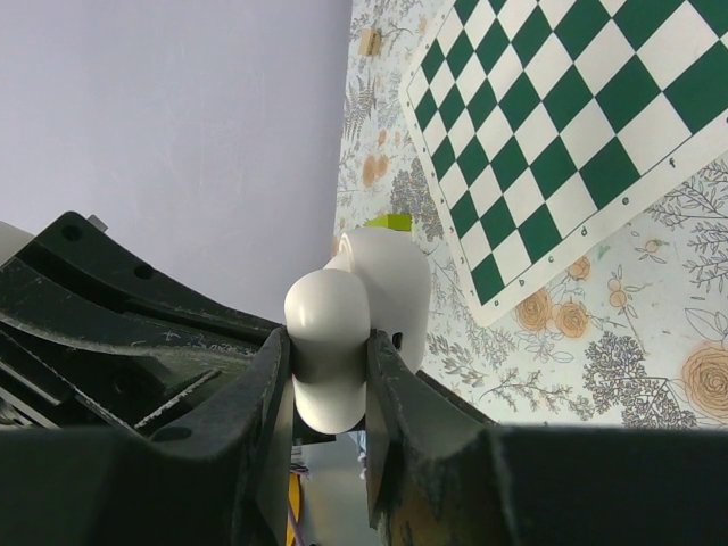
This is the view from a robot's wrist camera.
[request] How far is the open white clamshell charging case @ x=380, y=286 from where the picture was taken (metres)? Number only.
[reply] 0.150
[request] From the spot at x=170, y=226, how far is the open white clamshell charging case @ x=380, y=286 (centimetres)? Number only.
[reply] 74.0
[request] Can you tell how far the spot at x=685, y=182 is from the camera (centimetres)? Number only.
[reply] 30.7
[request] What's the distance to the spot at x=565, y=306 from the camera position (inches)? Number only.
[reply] 15.2
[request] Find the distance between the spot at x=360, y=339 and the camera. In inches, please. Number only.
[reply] 5.3
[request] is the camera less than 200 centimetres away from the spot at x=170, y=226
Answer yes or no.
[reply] Yes
